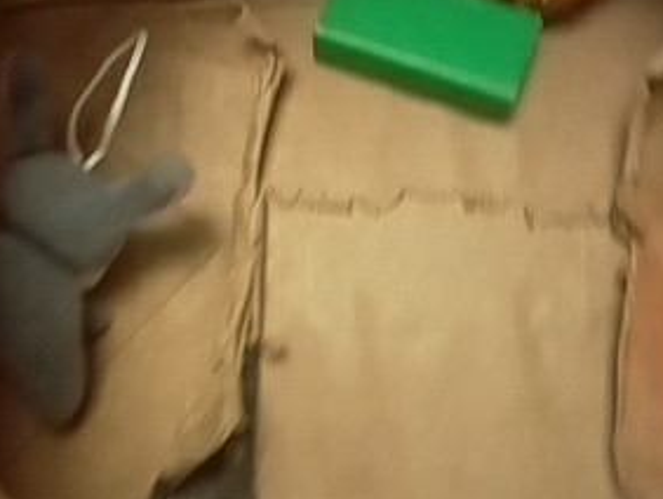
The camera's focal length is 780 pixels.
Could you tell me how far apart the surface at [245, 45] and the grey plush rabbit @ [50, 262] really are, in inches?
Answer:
Somewhere around 3 inches.
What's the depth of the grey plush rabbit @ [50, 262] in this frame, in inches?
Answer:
8 inches from the camera.
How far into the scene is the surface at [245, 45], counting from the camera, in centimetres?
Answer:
I'd say 23 centimetres.
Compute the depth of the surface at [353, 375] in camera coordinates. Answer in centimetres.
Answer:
The camera is 22 centimetres from the surface at [353, 375].
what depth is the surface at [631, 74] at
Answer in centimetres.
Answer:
The depth is 24 centimetres.
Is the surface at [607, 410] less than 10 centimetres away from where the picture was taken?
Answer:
No.
